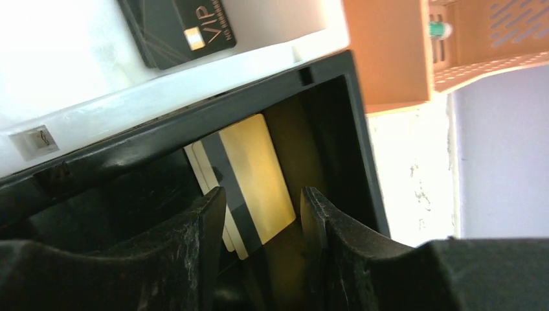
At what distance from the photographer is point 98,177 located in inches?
2.92

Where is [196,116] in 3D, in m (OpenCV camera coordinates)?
(-0.025, -0.013, 0.087)

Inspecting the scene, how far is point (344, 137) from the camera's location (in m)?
0.143

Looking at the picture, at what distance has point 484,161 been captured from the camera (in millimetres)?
415

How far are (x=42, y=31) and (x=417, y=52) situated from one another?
18.4 cm

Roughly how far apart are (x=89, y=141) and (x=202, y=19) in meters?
0.114

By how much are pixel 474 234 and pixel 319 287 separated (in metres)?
0.473

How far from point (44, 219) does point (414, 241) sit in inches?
14.67

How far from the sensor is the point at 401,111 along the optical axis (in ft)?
0.528

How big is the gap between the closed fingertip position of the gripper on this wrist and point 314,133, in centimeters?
4.4

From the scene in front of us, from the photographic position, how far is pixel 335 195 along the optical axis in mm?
171

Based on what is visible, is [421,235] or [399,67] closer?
[399,67]

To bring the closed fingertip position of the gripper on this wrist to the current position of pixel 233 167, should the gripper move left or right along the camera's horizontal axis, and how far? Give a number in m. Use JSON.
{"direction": "left", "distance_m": 0.021}

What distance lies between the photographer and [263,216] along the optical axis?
7.85 inches

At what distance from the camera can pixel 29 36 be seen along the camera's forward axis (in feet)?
0.388

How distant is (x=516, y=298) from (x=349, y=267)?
0.035 m

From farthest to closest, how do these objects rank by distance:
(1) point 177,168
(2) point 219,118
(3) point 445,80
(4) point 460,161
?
(4) point 460,161, (3) point 445,80, (1) point 177,168, (2) point 219,118

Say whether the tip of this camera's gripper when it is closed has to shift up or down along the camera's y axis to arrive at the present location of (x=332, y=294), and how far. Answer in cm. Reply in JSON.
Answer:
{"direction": "down", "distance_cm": 2.1}

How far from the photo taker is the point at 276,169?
0.204 meters

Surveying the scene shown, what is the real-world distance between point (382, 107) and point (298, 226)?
0.340ft

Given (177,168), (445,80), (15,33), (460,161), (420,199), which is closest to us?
(15,33)

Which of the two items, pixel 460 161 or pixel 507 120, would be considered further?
pixel 460 161

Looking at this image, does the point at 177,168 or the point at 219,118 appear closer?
the point at 219,118

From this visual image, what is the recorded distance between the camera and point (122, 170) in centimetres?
7.8

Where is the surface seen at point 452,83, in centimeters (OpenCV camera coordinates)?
(12.7, -5.3, 20.1)

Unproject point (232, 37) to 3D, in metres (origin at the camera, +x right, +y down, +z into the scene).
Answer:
(-0.026, -0.071, 0.166)

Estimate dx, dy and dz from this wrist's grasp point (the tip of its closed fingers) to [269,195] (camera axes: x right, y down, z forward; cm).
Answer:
(0.2, 0.9, 5.2)
